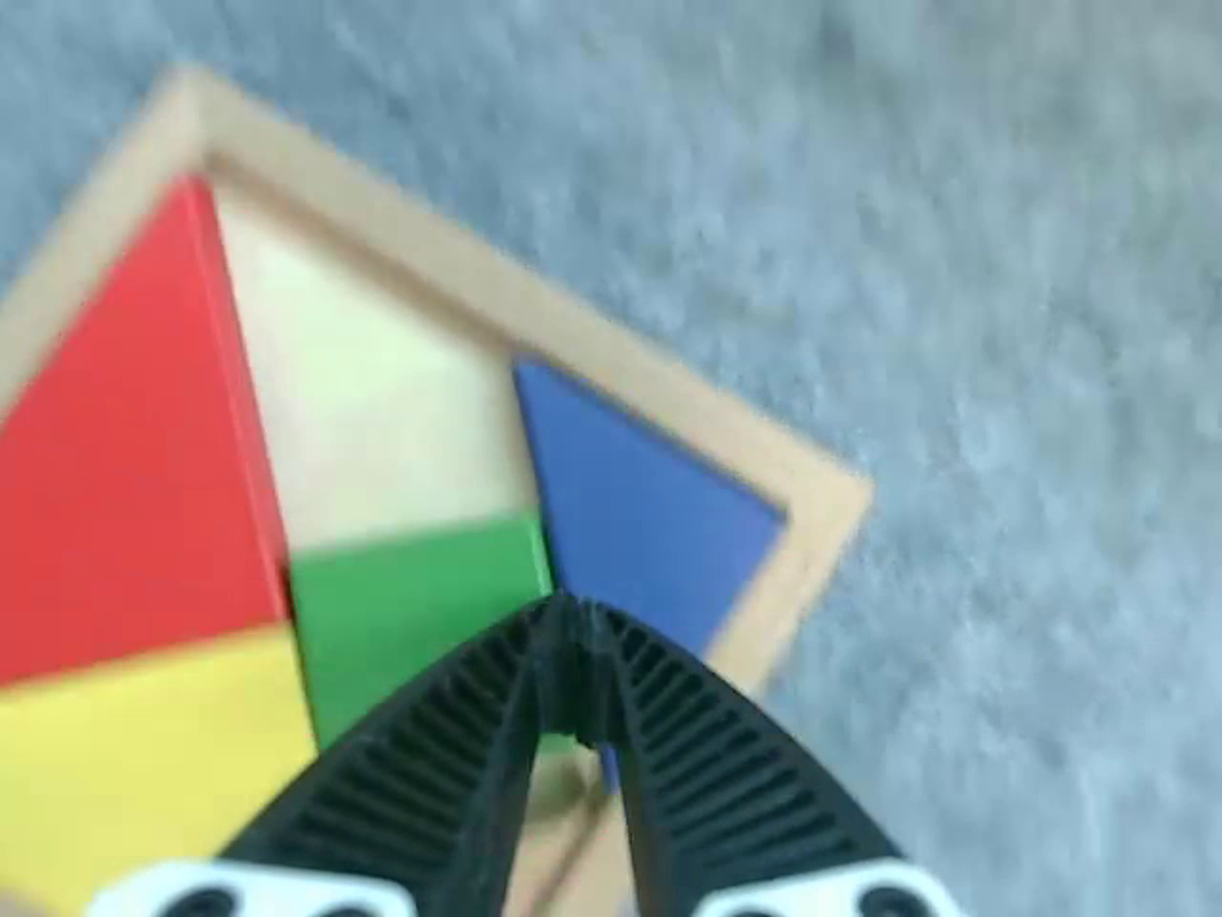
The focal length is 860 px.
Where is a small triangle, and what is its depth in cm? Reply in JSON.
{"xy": [655, 535], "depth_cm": 12.5}
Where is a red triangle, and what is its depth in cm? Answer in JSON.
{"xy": [142, 535], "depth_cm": 11.8}
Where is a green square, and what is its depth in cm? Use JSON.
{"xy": [384, 606], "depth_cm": 12.0}
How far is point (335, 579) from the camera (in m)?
0.120
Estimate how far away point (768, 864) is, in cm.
8.0
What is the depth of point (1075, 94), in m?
0.144
